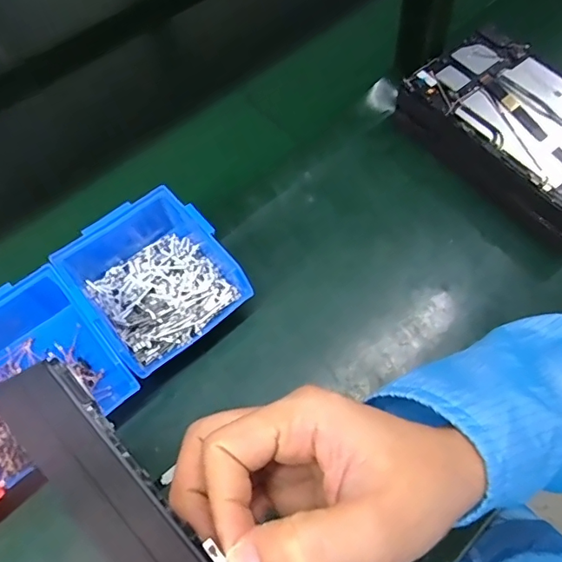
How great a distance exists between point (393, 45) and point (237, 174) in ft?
0.777

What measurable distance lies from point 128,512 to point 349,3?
59.2 cm

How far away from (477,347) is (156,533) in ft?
0.761

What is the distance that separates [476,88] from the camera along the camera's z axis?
1.661 feet

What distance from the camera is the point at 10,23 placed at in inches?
42.27

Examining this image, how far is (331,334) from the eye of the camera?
0.467 meters

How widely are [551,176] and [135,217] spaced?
396 mm

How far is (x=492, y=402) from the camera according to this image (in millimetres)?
255

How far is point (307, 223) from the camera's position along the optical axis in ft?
1.685

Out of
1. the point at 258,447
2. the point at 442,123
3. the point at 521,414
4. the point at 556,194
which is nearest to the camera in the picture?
the point at 258,447

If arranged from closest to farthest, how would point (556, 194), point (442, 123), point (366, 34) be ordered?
point (556, 194)
point (442, 123)
point (366, 34)

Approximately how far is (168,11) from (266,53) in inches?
6.63

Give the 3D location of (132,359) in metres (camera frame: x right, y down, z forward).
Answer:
(-0.128, 0.068, 0.441)

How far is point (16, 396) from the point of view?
0.622 ft

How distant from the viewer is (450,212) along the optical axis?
1.696 feet

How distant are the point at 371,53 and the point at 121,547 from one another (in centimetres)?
58.8

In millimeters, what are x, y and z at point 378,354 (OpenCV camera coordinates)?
(91, 69, 453)

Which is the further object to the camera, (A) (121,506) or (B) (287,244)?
(B) (287,244)

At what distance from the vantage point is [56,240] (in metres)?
0.617

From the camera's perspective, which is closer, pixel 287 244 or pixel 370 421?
pixel 370 421

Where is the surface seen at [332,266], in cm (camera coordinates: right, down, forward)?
(5.2, -1.5, 49.3)

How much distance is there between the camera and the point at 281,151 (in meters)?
0.563
